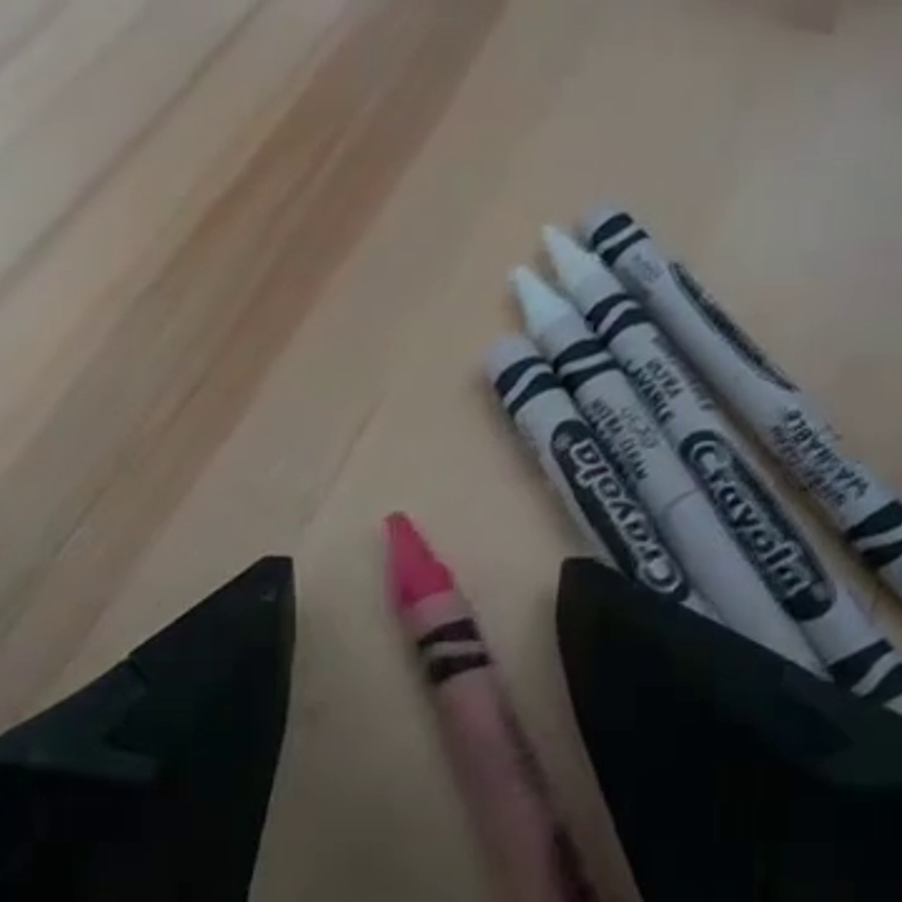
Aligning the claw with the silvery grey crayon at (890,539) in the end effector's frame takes 61 millimeters to the right and 8 millimeters up.
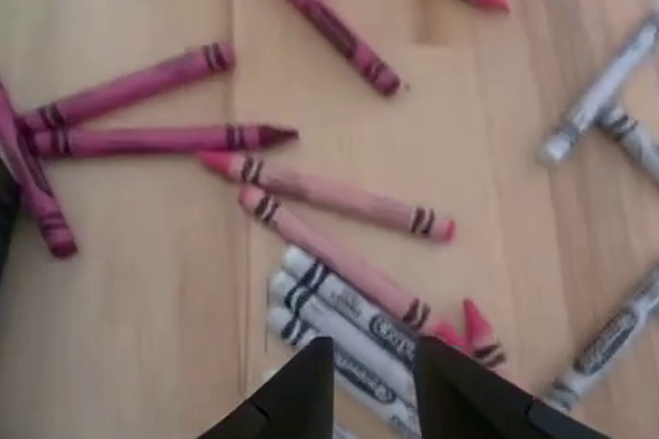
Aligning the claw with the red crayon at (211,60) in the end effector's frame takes 55 millimeters to the left and 61 millimeters up.
